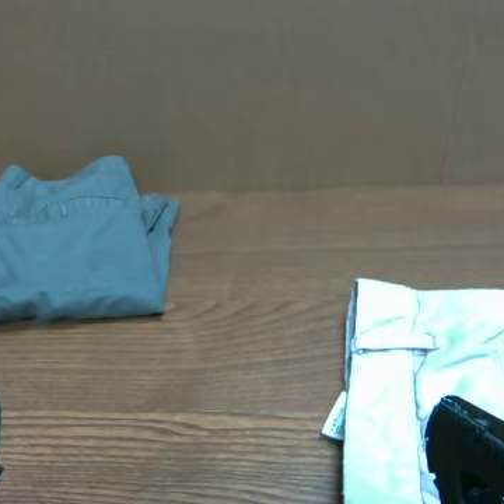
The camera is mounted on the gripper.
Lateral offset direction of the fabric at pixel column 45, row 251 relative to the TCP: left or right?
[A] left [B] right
A
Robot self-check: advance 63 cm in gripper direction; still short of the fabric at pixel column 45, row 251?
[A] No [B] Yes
A
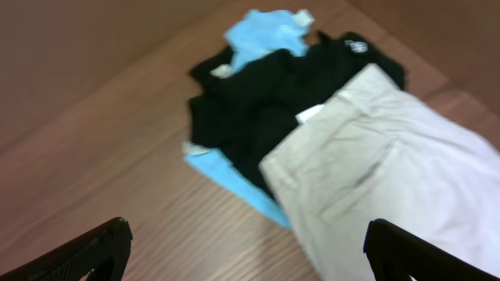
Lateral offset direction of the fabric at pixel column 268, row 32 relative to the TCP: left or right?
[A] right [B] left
A
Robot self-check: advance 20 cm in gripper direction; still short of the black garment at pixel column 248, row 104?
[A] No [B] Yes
B
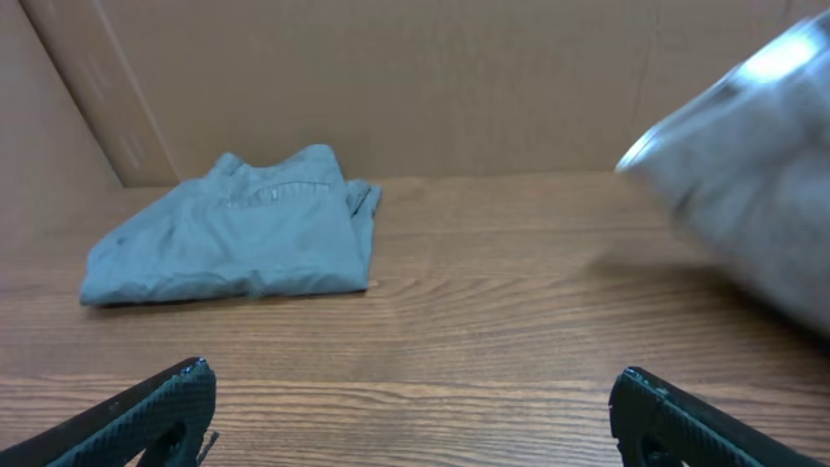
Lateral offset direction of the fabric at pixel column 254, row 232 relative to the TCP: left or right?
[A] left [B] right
A
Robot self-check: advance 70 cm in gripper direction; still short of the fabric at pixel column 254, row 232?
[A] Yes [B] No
B
